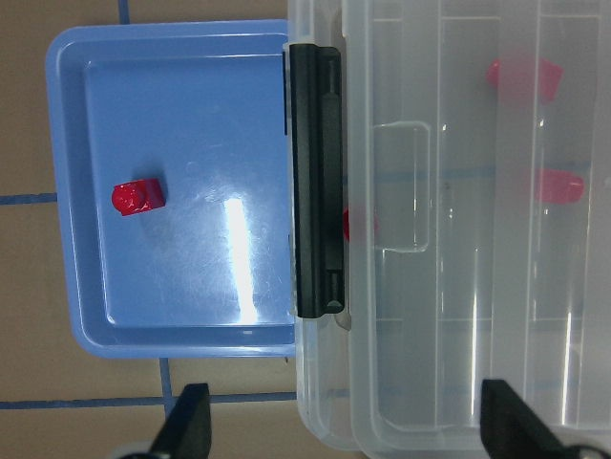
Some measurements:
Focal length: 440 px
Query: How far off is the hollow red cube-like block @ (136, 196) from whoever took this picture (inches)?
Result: around 16.6in
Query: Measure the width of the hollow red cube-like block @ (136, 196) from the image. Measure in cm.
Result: around 3.0cm
